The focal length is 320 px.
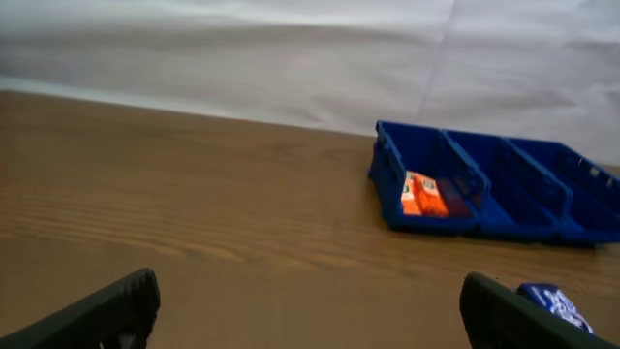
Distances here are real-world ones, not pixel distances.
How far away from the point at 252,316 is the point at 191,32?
474 mm

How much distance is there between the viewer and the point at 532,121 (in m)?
0.591

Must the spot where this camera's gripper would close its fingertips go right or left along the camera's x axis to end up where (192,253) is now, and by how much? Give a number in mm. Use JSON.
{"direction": "left", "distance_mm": 112}

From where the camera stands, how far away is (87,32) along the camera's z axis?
539 millimetres

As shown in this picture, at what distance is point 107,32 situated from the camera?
53.7cm

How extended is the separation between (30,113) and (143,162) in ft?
0.840

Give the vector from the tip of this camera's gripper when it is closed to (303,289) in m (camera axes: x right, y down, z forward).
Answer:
(0.000, 0.072, 0.200)

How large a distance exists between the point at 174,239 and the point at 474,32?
54.3 cm

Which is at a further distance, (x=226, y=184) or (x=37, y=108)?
(x=37, y=108)

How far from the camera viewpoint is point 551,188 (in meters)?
0.373

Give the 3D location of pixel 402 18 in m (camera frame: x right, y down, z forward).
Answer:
(0.161, -0.253, 0.504)

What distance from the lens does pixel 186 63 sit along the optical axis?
56.0cm

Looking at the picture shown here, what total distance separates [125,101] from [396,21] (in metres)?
0.512

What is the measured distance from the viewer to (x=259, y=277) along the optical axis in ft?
0.990

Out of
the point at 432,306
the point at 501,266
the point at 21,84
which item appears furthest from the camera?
the point at 21,84

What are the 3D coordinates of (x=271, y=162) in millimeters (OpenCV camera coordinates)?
(-49, -20, 488)

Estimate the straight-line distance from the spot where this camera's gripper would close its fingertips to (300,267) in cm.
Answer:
23.0

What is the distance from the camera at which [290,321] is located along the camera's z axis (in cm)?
26.7

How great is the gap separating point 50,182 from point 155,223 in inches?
6.10

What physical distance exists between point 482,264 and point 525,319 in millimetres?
336

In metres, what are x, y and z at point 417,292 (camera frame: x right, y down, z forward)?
(0.113, 0.116, 0.309)

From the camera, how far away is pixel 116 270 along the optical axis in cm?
28.6

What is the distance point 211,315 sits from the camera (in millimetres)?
262

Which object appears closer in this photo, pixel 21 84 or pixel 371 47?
pixel 371 47

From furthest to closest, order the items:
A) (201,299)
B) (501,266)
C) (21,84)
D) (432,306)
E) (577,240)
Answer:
1. (21,84)
2. (577,240)
3. (501,266)
4. (432,306)
5. (201,299)

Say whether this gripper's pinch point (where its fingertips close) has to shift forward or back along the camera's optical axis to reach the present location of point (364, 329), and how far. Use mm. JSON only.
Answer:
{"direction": "forward", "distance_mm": 173}
